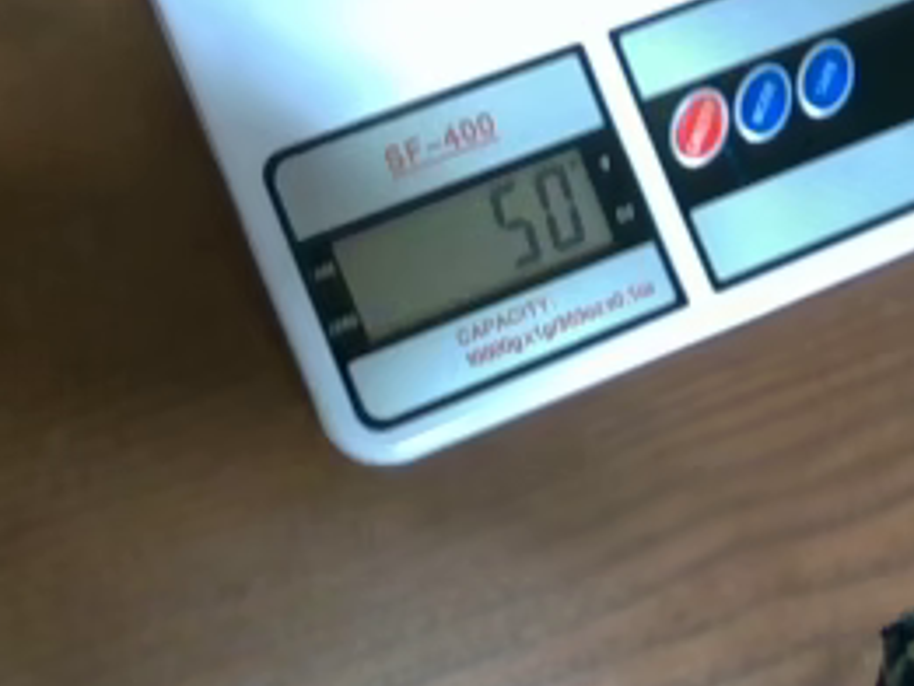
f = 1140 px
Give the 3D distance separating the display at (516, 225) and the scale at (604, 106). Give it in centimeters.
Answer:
Best guess: 3.0 cm.
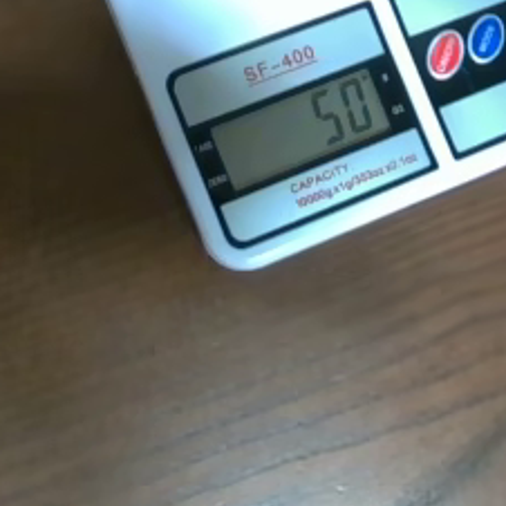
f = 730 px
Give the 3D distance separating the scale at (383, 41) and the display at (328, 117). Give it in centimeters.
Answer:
Best guess: 3.0 cm.
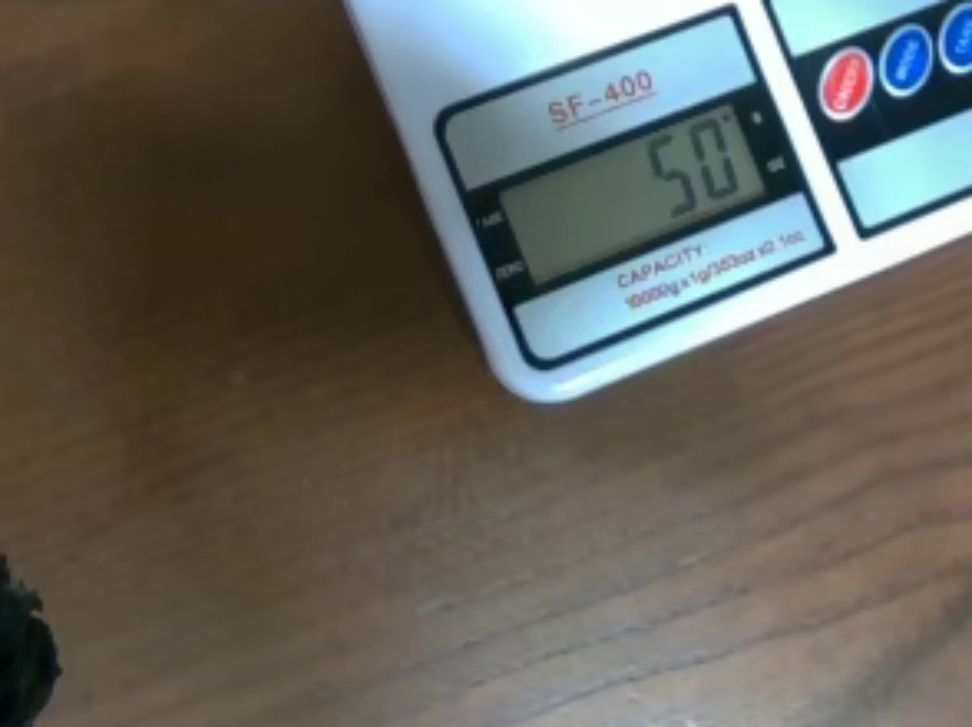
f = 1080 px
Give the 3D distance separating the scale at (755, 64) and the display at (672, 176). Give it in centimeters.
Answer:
Best guess: 3.0 cm.
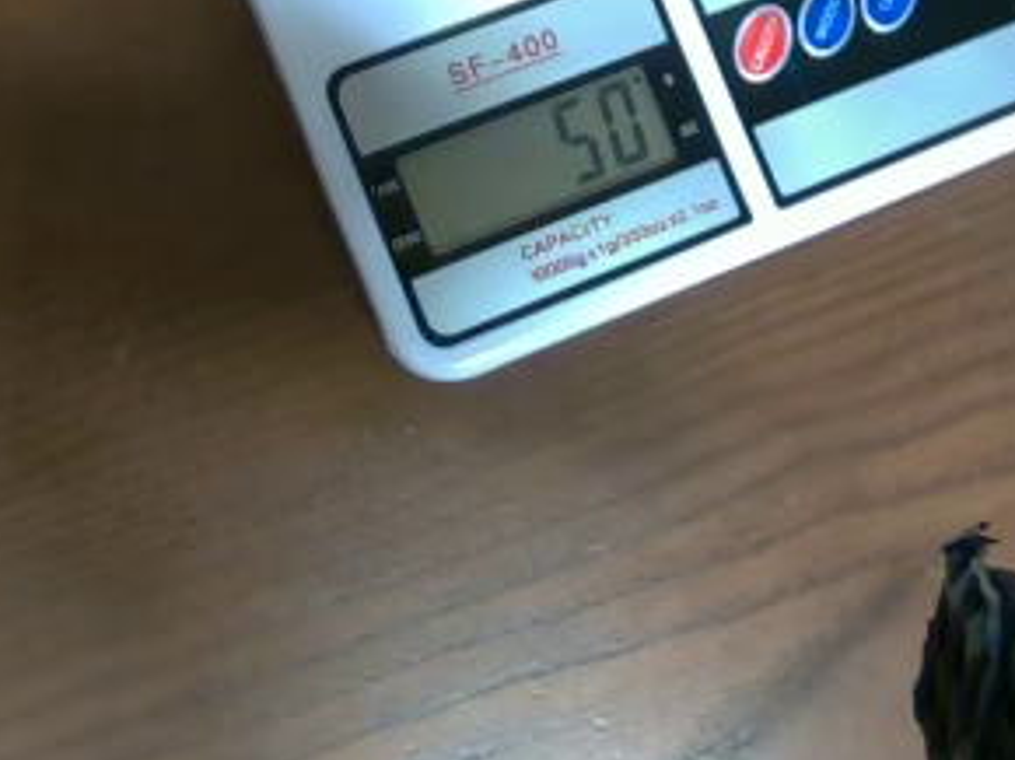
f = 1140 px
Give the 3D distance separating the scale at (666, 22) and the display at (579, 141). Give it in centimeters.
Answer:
Best guess: 3.0 cm.
